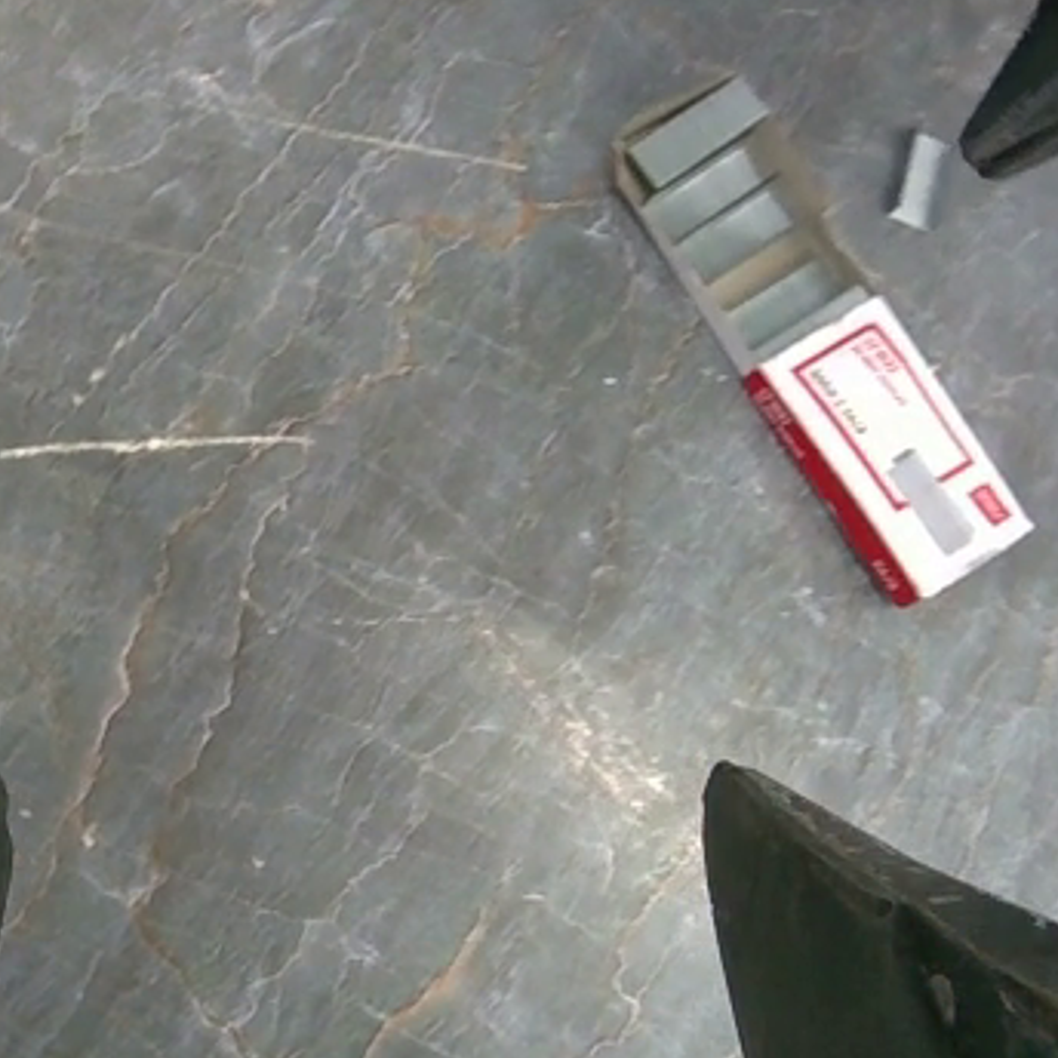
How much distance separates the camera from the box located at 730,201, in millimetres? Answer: Roughly 303 millimetres
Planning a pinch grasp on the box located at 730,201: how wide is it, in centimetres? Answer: Roughly 4.0 centimetres
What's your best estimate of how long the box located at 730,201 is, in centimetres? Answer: Roughly 13.6 centimetres
